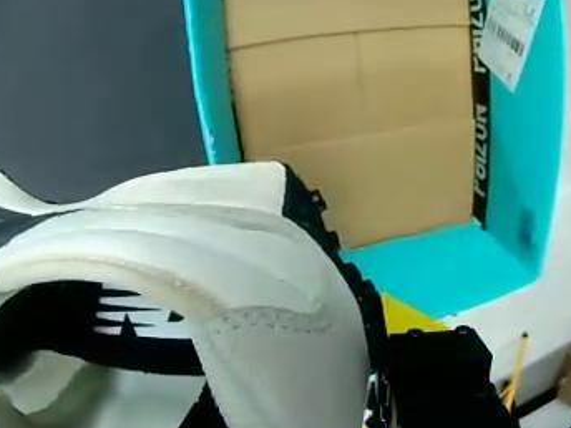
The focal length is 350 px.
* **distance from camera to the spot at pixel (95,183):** 37.8 centimetres.
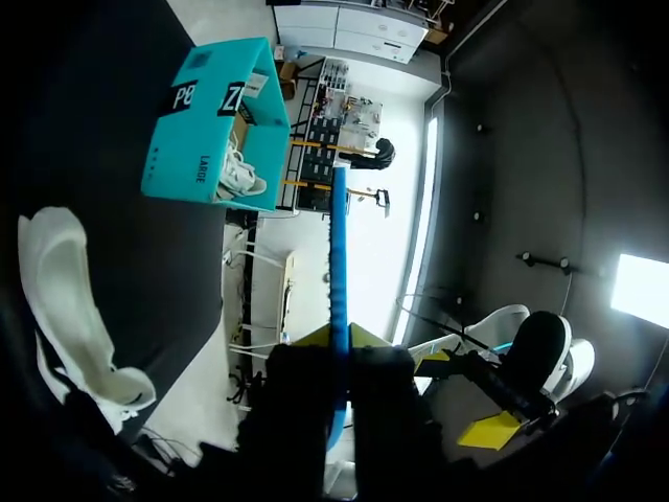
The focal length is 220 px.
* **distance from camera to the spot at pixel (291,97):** 273.8 centimetres.
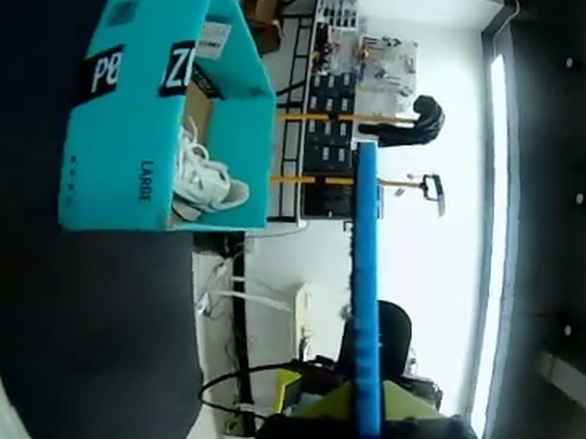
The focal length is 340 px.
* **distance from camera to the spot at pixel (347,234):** 314.3 centimetres.
